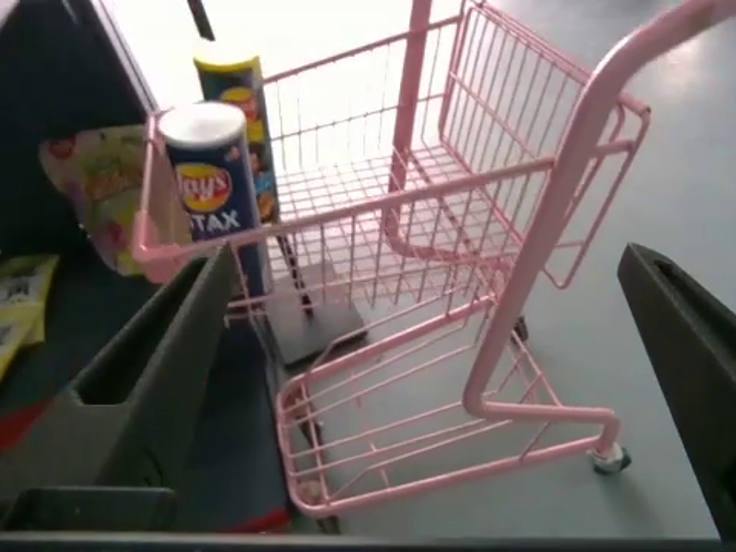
Question: Okay, the white lid seen at (203, 123) versus the point at (330, 431): which one's closer to the camera?
Answer: Going with the white lid seen at (203, 123).

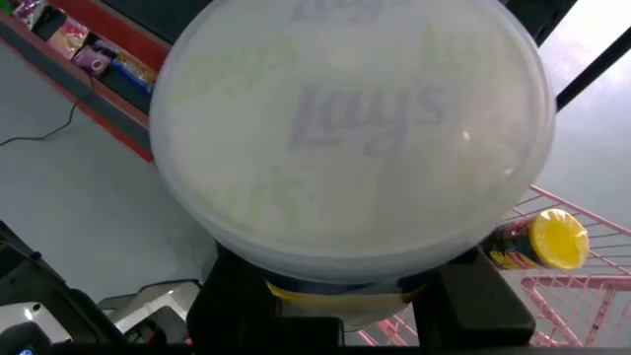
Question: Okay, the yellow-lidded can seen at (541, 242) versus the point at (97, 112): which one's closer to the camera?
Answer: Going with the yellow-lidded can seen at (541, 242).

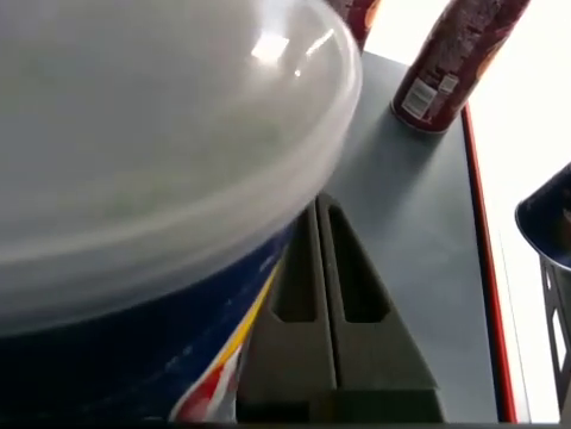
Question: Okay, the point at (460, 391) versus the point at (444, 197): which one's closer to the camera?
Answer: Going with the point at (460, 391).

